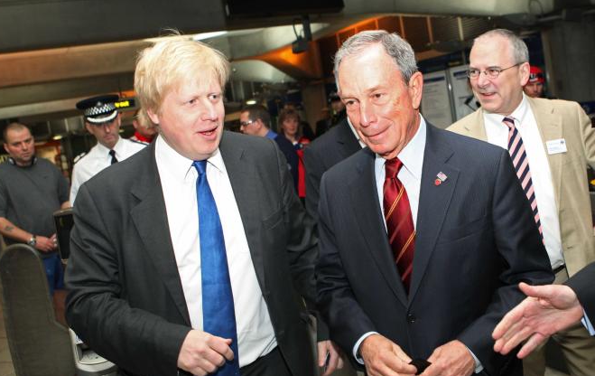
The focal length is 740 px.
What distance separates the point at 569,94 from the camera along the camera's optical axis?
12.0 m

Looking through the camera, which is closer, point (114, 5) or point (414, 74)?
point (414, 74)

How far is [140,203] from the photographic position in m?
2.02

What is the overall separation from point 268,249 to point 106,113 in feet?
10.8

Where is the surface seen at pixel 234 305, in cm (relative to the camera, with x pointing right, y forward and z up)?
(-17, 204, -32)

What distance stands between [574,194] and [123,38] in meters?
9.33

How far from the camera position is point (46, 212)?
233 inches

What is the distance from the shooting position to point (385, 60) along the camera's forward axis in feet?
6.30

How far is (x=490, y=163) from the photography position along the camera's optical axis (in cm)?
191

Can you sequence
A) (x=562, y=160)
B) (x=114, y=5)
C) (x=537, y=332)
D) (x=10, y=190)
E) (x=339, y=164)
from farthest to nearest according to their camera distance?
(x=114, y=5) → (x=10, y=190) → (x=562, y=160) → (x=339, y=164) → (x=537, y=332)

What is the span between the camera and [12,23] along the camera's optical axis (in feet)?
34.9

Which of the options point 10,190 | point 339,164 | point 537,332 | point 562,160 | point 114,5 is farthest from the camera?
point 114,5

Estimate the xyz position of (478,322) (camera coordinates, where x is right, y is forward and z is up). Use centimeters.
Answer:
(45, 185, -34)

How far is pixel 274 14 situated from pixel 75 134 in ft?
73.5

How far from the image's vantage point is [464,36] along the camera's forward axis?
13596 millimetres

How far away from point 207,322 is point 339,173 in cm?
55

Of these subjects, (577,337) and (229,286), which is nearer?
(229,286)

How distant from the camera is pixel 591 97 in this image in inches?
472

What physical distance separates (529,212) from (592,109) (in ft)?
34.7

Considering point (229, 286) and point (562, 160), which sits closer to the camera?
point (229, 286)

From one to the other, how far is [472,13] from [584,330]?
991 centimetres

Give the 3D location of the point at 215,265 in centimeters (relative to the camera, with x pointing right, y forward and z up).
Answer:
(-22, 201, -21)

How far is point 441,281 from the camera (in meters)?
1.86
